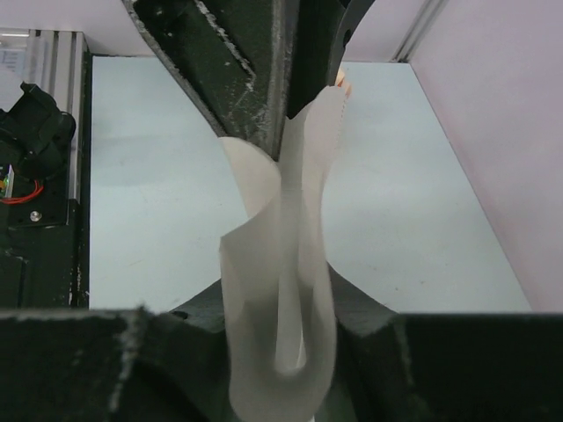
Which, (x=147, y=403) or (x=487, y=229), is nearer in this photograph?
(x=147, y=403)

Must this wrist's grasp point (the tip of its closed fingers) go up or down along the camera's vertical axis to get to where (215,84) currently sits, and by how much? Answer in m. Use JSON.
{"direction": "up", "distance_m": 0.063}

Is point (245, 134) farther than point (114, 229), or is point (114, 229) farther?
point (114, 229)

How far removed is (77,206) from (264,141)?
19.60 inches

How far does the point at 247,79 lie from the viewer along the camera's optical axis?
11.8 cm

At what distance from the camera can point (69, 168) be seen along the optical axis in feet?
1.749

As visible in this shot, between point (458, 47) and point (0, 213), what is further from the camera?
point (458, 47)

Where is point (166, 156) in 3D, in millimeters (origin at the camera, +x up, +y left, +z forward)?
(98, 204, 589)

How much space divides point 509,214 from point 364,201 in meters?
0.274

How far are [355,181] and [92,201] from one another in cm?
44.7

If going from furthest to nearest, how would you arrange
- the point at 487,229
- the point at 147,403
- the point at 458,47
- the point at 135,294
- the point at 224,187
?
the point at 458,47 → the point at 487,229 → the point at 224,187 → the point at 135,294 → the point at 147,403

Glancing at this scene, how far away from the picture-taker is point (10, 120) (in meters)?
0.402

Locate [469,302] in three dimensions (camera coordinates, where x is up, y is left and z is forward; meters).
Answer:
(-0.153, -0.312, 0.580)

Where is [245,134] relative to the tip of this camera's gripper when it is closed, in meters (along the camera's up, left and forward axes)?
(0.045, 0.013, -0.027)

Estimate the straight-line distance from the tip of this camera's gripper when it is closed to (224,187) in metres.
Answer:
0.450

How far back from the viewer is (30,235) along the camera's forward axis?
47.8 centimetres

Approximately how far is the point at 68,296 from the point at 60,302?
11 millimetres

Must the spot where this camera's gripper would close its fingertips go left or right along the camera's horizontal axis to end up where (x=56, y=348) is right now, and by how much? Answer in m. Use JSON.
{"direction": "left", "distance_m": 0.020}

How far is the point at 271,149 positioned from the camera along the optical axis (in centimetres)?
12.3

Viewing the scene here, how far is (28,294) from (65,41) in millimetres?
486

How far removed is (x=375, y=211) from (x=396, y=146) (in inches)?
6.77

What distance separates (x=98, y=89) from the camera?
24.55 inches

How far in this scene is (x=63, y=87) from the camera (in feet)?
1.976

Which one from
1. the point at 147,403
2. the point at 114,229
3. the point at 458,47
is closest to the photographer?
the point at 147,403

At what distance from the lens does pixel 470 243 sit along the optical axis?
0.635 meters

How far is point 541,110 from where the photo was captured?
566mm

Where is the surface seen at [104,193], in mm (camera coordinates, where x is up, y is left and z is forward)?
(30, 284, 537)
